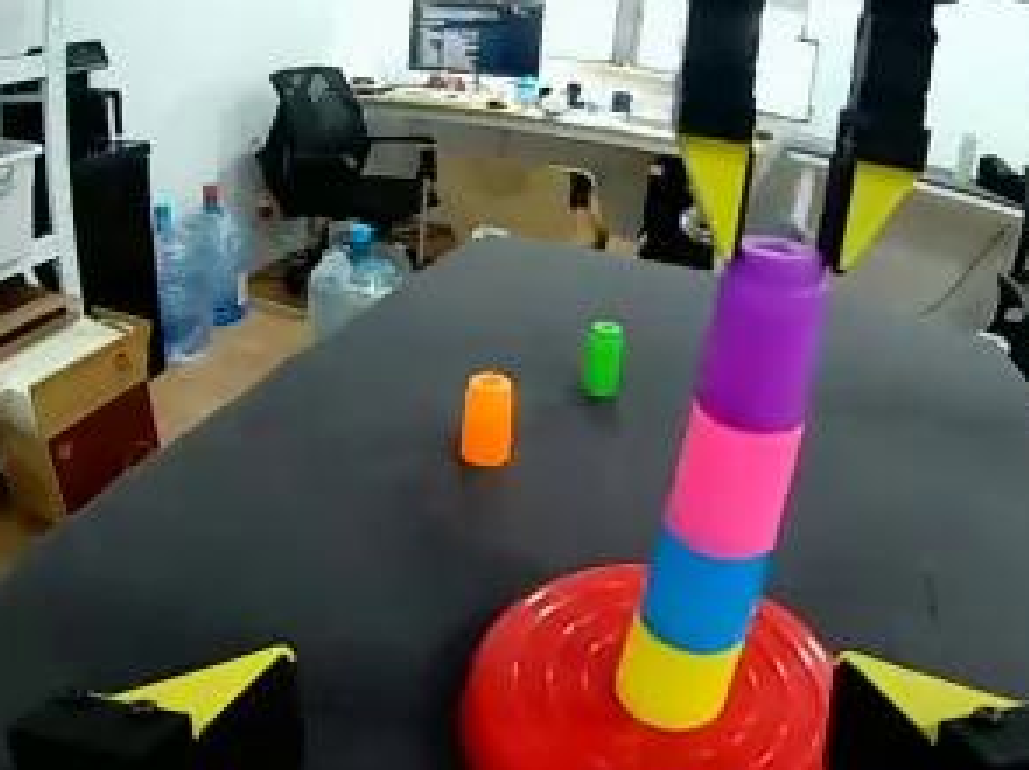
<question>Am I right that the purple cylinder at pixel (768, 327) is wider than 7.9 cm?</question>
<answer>Nope.</answer>
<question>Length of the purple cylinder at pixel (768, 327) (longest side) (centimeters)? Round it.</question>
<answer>About 6 cm.</answer>
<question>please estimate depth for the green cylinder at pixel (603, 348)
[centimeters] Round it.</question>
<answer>Estimated at 59 cm.</answer>
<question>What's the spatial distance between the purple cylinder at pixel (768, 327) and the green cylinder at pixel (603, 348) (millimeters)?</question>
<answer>Looks like 373 mm.</answer>
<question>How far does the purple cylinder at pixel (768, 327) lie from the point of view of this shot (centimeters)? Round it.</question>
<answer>About 22 cm from the camera.</answer>
